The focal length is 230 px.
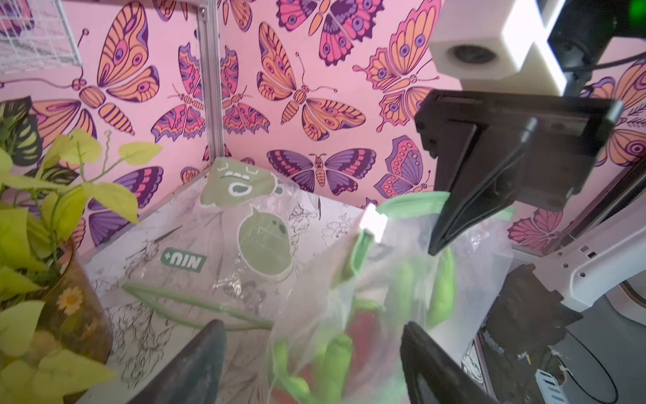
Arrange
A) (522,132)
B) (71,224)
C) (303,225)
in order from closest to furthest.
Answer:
(522,132)
(71,224)
(303,225)

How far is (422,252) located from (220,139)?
0.732 m

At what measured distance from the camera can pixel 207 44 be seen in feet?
1.930

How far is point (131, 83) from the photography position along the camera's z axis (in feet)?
1.480

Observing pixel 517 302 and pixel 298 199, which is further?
pixel 298 199

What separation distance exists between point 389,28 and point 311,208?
1.409 feet

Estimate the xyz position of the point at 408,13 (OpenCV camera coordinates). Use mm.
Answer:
(172, -357, 478)

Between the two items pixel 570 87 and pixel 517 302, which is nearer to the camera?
pixel 570 87

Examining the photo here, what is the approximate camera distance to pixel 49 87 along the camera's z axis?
13.14 inches

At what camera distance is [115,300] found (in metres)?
0.373

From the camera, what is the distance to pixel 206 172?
2.367ft

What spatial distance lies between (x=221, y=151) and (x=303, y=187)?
0.289m

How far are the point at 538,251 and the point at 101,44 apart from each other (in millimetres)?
1098

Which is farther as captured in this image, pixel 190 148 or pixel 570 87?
pixel 190 148

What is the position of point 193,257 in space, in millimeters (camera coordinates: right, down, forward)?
(-196, 78, 349)

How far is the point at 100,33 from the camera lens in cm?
37.8

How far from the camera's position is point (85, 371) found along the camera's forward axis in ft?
0.555

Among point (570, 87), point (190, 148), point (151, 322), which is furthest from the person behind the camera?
point (190, 148)

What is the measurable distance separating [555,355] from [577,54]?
1.694 feet

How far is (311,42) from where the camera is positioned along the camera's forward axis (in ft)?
1.794

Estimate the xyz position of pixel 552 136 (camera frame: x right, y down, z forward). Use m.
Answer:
(0.138, -0.037, 0.146)

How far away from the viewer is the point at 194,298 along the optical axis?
0.319 meters

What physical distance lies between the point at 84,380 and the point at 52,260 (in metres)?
0.166
